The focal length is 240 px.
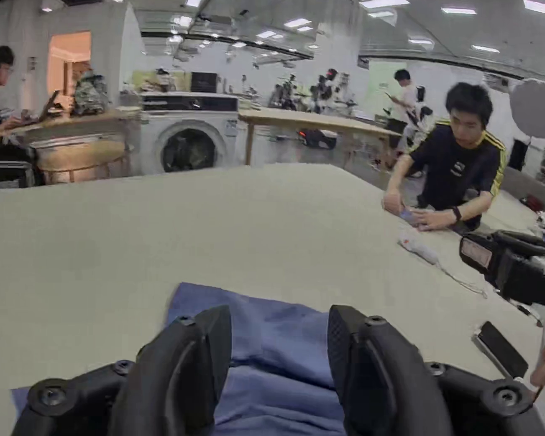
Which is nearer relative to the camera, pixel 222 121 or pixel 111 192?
pixel 111 192

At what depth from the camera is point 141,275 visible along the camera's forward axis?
40.2 cm

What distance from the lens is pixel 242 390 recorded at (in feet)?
0.85

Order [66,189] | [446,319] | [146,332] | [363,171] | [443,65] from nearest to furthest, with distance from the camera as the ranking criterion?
[146,332] < [446,319] < [66,189] < [363,171] < [443,65]

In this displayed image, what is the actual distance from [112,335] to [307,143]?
14.550ft

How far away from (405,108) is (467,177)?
2705mm

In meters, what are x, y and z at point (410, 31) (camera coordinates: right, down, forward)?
(4.973, -6.617, 5.797)

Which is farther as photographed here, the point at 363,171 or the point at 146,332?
the point at 363,171

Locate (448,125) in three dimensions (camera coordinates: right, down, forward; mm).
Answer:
(826, -421, 859)

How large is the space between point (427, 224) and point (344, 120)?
5.915 ft

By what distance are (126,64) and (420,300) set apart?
723.6 cm

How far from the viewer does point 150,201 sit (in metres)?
0.65

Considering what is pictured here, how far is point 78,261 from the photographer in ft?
1.25

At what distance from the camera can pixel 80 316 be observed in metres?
0.29

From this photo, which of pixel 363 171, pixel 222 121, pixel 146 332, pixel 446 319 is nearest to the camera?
pixel 146 332

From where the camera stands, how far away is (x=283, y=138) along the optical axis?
493.0 cm

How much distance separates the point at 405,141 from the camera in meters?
3.61

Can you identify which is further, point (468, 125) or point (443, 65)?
point (443, 65)

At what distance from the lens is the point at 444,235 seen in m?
0.69

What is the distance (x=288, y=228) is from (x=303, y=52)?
8.68 m

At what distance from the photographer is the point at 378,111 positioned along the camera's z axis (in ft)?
14.68

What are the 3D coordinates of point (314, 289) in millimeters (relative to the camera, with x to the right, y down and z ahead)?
(80, 139, 440)

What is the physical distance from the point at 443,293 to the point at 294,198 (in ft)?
1.74
